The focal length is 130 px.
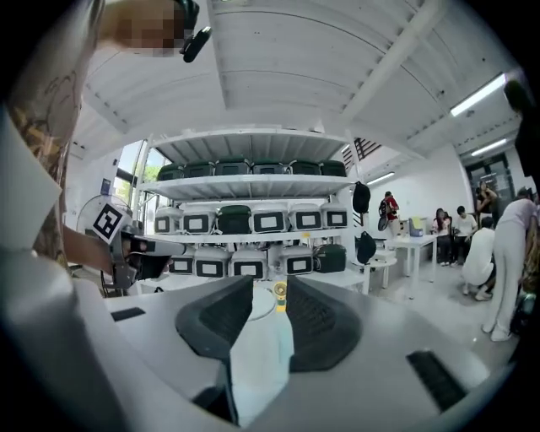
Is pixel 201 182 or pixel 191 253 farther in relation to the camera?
pixel 191 253

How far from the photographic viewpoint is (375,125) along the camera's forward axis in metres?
1.843

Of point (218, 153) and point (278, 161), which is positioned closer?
point (278, 161)

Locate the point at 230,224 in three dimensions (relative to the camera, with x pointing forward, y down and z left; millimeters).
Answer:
(1021, 90, 327)

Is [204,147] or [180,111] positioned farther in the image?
[180,111]

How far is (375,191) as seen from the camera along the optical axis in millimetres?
3988

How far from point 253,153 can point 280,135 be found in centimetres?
42.9

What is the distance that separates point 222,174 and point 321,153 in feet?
3.717

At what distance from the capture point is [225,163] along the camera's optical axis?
1011 millimetres

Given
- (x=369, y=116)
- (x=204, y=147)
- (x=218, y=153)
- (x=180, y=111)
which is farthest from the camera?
(x=369, y=116)

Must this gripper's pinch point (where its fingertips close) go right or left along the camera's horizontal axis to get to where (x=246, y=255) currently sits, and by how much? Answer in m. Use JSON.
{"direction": "left", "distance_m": 0.188}

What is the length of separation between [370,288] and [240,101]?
3.544 m

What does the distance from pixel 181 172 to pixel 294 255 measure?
1.292 metres

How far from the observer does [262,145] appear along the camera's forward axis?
3.934 ft

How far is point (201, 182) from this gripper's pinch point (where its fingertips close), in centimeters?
95.2

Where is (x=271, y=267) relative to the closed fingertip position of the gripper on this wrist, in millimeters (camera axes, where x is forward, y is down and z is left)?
(1108, 486, -15)

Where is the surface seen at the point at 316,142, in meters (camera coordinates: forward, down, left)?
(1.145, -0.724, -0.467)

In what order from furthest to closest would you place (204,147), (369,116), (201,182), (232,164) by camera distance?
(369,116)
(204,147)
(232,164)
(201,182)

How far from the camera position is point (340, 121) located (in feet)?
5.779

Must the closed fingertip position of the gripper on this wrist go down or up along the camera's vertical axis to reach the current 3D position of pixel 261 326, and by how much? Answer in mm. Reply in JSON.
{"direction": "down", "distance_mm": 433}

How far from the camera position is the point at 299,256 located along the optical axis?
3.661ft

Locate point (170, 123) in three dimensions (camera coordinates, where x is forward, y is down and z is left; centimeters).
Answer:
(150.2, -148.4, 164.7)

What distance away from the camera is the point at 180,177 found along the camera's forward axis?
101.5 centimetres

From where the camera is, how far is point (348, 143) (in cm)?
106.2

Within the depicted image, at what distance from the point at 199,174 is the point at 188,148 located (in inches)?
16.05

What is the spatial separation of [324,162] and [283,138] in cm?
45.9

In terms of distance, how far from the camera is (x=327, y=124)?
171.7 cm
